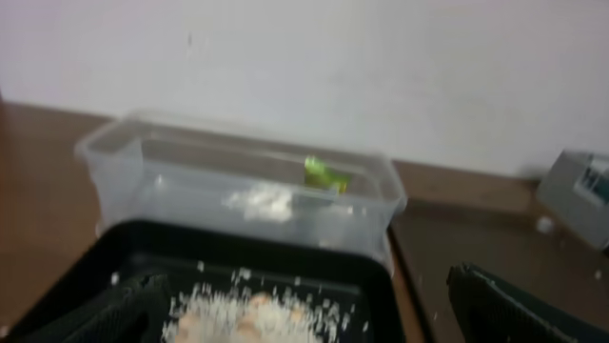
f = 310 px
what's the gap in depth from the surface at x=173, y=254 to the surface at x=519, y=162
Approximately 13.4 inches
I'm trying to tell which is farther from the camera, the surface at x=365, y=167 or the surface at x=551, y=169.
The surface at x=551, y=169
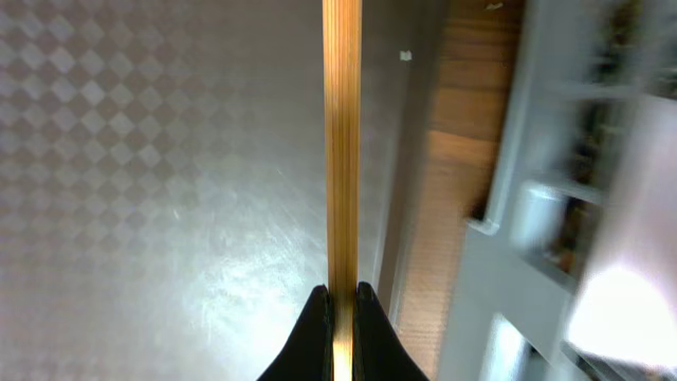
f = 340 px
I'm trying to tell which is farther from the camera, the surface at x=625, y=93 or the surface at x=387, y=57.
The surface at x=387, y=57
